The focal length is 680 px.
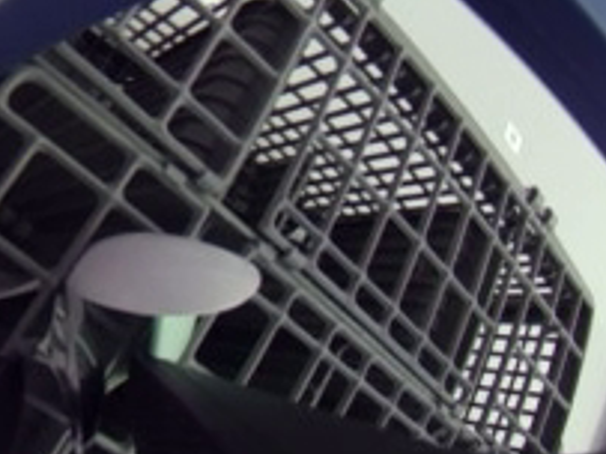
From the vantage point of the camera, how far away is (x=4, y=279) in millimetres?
106

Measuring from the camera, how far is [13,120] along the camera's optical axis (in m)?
0.106

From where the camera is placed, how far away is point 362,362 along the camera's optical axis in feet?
0.516

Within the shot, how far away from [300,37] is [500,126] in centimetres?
30.0

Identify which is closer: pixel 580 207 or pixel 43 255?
pixel 43 255

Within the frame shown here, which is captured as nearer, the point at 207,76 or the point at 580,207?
the point at 207,76

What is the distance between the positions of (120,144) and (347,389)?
7.7cm

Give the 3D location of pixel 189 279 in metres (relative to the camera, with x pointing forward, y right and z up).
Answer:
(0.097, -0.016, -0.008)

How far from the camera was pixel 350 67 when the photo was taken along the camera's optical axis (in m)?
0.163

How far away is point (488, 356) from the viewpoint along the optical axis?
196mm

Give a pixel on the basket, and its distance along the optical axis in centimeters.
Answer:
(347, 159), 16.1 centimeters

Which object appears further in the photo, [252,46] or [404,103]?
[404,103]

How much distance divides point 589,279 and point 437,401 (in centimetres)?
37.4

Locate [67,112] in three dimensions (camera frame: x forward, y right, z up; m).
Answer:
(0.115, -0.042, 0.021)

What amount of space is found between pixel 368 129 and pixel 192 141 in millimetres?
51

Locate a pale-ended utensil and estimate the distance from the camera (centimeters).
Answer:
[159,273], 9.7 centimeters

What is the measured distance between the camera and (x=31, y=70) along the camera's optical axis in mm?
108

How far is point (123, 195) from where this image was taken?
4.82 inches

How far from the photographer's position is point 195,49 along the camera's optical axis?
0.134m
